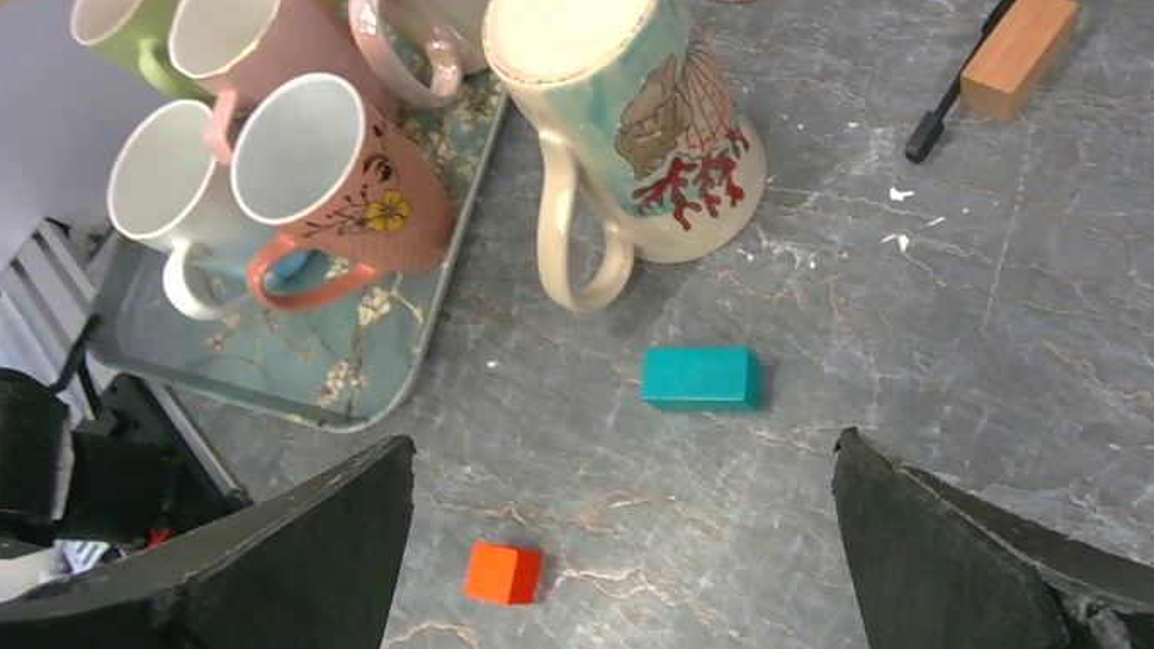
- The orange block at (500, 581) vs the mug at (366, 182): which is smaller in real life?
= orange block
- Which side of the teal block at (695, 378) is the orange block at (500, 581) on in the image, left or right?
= left
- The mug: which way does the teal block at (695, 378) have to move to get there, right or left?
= left
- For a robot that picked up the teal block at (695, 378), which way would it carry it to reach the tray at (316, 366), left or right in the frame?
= left
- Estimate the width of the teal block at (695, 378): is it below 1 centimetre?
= Nope.
